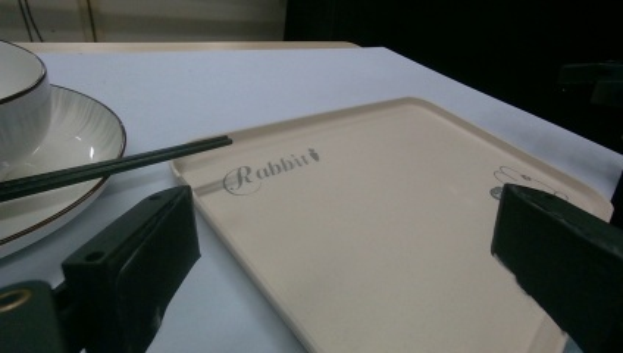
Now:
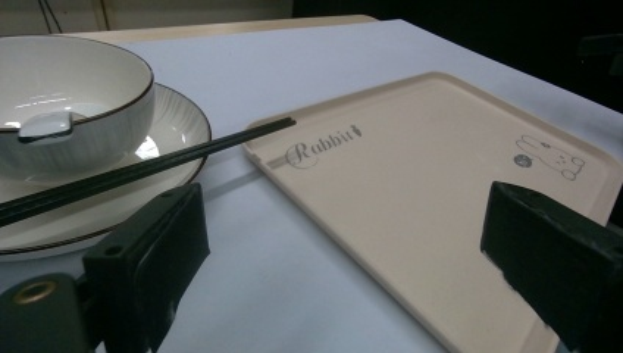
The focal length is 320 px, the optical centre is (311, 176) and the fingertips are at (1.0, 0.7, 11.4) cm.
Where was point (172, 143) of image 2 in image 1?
[76, 157]
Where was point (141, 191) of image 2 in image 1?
[20, 217]
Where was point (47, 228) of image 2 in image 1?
out of view
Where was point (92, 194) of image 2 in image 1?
out of view
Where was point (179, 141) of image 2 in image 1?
[86, 156]
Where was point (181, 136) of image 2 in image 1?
[89, 149]
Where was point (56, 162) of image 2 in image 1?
out of view
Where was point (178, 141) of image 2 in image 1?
[84, 155]
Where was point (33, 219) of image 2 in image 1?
out of view
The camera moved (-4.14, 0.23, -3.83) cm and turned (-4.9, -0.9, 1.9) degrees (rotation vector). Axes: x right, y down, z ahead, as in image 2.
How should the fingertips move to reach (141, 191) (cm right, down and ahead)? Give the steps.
Match in image 1: (20, 217)
Lens distortion: small
Corrected for the turn = (20, 217) rotated by (4.9, 0.9, -1.9) degrees = (32, 198)
Shift in x = 32 - 141 = -109 px
Pixels from centre = 32 - 311 = -279 px
Depth = (focal length × move right - pixels from centre × move ahead) / shift = (320 × (-4.14) - (-279) × (-3.83)) / (-109) = (-1324.8 - 1068.57) / (-109) = -2393.37 / (-109) = 22.0 cm
Right of the camera = (x - centre x) × depth / focal length = (141 - 311) × 22.0 / 320 = -11.7 cm
Down from the camera = (y - centre y) × depth / focal length = (191 - 176) × 22.0 / 320 = 1.0 cm
From the fingertips = (right, down, depth) - fingertips = (-11.7, 1.0, 22.0) - (1.0, 0.7, 11.4) = (-12.7, 0.3, 10.6) cm
Would the fingertips close on that exact spot? no
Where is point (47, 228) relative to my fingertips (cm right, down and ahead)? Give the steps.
Match in image 1: out of view, so can't triangulate
Depth by eye ≈ 18.4 cm
Right of the camera ≈ -15.4 cm
Down from the camera ≈ 3.0 cm
From the fingertips = (right, down, depth) - fingertips = (-15.4, 3.0, 18.4) - (1.0, 0.7, 11.4) = (-16.4, 2.3, 7.0) cm
Would the fingertips close on that exact spot? no
